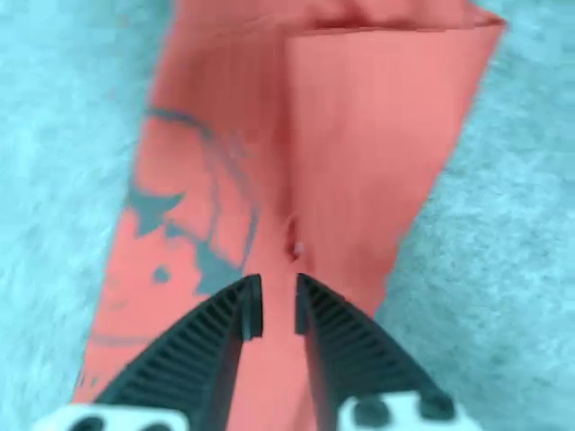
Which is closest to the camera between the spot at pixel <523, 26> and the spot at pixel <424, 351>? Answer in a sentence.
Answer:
Of the spot at pixel <523, 26> and the spot at pixel <424, 351>, the camera is closer to the spot at pixel <523, 26>.
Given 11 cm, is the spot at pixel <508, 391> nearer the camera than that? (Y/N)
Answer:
N
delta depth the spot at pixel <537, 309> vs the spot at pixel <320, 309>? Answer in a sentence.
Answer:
The extra depth of the spot at pixel <537, 309> over the spot at pixel <320, 309> is 7.6 cm.
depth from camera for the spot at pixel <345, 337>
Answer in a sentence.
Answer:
From the lens, the spot at pixel <345, 337> is about 9.8 cm away.
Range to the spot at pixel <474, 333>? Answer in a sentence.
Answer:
Seen from the camera, the spot at pixel <474, 333> lies at a depth of 19.4 cm.
